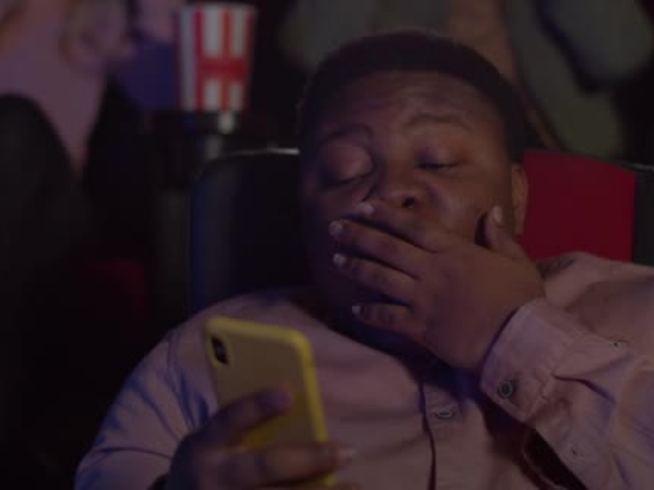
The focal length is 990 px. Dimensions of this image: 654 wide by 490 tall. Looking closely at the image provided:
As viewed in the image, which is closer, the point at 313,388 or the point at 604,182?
the point at 313,388

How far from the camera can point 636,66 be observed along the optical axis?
218 centimetres

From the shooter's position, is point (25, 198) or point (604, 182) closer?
point (604, 182)

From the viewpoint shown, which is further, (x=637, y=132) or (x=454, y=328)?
(x=637, y=132)

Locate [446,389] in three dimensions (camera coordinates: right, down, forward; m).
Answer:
(0.11, 0.14, 0.92)

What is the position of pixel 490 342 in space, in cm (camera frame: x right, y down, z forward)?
(14, 8, 83)

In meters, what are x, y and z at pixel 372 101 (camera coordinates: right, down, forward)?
(0.05, -0.15, 1.03)

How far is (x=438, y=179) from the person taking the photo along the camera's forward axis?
3.19 ft

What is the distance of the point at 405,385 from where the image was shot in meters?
0.95

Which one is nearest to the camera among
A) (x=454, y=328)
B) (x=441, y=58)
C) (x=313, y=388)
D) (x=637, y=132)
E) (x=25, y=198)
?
(x=313, y=388)

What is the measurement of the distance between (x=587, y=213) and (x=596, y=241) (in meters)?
0.04

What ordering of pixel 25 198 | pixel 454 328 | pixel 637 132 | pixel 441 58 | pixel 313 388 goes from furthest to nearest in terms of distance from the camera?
pixel 637 132 > pixel 25 198 > pixel 441 58 > pixel 454 328 > pixel 313 388

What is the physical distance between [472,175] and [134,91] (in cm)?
158

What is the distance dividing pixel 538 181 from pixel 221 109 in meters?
0.97

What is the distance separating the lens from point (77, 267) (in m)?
2.05

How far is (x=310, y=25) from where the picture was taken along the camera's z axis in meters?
2.14

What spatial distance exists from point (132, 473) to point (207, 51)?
1.33 metres

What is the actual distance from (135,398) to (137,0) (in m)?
1.56

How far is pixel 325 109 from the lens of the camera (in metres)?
1.09

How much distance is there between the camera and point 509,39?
213cm

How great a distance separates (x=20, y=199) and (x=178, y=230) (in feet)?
0.99

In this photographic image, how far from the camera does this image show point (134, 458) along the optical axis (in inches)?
36.2

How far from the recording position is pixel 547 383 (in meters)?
0.81
